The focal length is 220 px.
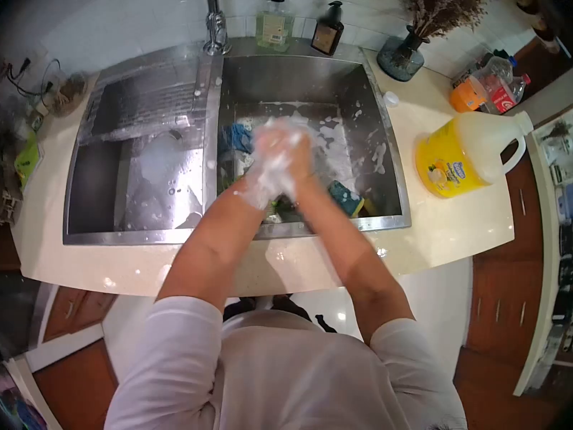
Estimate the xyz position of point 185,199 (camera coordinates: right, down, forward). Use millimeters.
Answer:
(-276, -42, 563)

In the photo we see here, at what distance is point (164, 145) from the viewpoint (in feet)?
1.873

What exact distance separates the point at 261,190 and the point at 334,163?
360mm

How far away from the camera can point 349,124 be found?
597 mm

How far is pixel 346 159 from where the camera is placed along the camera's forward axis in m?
0.621

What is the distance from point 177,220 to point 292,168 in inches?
15.52

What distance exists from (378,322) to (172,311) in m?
0.271

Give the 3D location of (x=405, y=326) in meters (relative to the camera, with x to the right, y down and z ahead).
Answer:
(0.147, 0.136, 0.217)

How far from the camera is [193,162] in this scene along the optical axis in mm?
581

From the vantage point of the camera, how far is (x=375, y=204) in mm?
559

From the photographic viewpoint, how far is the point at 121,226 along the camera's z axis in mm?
517

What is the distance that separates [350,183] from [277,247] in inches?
13.39

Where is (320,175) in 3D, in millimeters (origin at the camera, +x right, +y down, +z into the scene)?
(95, -111, 607)

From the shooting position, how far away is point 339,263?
0.316m

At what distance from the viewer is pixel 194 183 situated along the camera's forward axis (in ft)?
1.884

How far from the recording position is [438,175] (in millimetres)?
366
